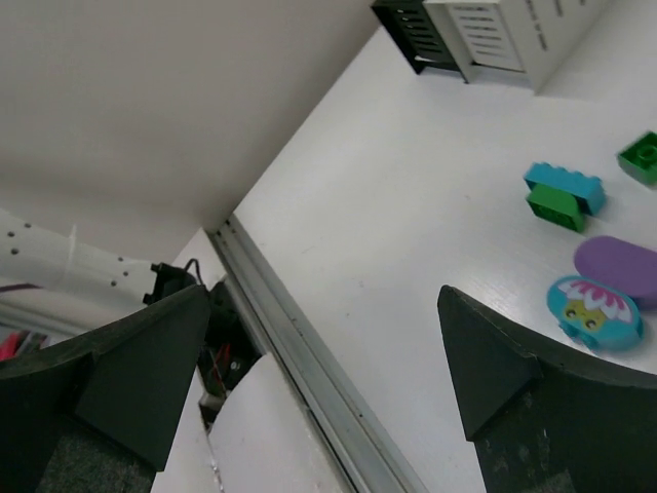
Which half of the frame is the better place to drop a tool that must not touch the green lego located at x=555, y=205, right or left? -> left
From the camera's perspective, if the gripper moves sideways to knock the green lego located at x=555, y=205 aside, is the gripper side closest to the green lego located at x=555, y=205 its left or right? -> right
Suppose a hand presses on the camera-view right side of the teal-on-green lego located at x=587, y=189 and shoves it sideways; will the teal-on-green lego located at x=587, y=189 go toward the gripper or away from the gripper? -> toward the gripper
